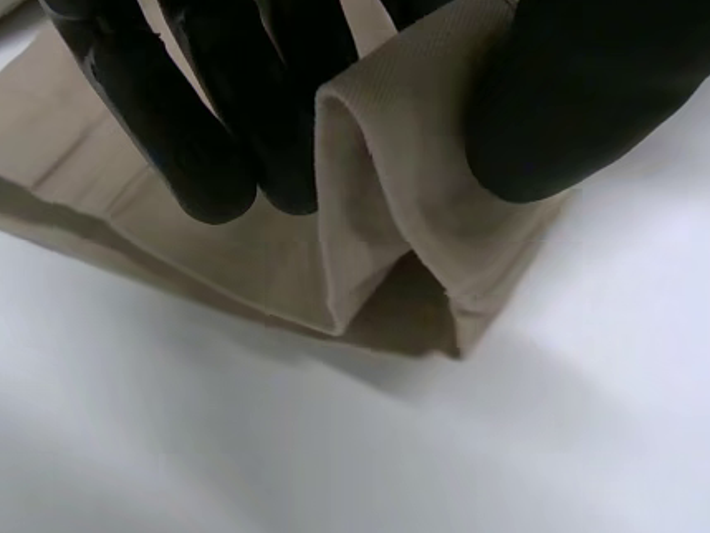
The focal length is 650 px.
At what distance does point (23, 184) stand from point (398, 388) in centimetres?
15.6

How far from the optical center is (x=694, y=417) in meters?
0.179

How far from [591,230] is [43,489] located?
0.184 m

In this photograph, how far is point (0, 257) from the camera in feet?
0.770

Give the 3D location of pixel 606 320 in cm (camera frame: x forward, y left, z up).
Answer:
(19.3, -7.5, -1.6)

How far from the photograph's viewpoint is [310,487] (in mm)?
188

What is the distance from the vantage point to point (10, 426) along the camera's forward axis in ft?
0.682

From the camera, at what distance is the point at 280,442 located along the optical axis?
0.637 feet

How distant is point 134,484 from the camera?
0.196 meters

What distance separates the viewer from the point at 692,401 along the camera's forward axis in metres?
0.181

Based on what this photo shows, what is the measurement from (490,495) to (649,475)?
0.140ft

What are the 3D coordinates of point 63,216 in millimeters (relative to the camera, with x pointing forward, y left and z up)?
(236, 105, 18)

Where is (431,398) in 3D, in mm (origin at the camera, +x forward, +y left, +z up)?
(193, -22, -38)

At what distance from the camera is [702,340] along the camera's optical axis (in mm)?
187

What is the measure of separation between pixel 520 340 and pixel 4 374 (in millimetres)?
165

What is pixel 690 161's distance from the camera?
0.684 ft

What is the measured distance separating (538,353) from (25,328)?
0.548 ft

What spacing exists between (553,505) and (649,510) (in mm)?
25
